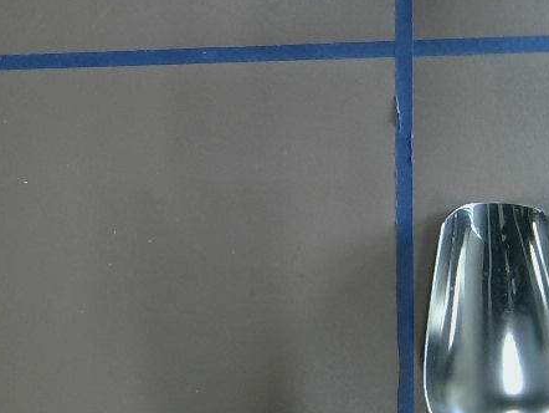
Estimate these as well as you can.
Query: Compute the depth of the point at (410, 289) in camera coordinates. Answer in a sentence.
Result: I'd estimate 0.349 m.
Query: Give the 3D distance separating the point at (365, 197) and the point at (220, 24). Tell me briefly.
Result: 0.141 m or so.
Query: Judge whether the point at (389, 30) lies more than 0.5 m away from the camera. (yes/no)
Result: no
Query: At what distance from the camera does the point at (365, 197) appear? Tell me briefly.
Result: Looks like 0.352 m.
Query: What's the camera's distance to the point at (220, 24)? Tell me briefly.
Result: 0.360 m or so.
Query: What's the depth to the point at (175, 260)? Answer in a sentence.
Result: I'd say 0.359 m.
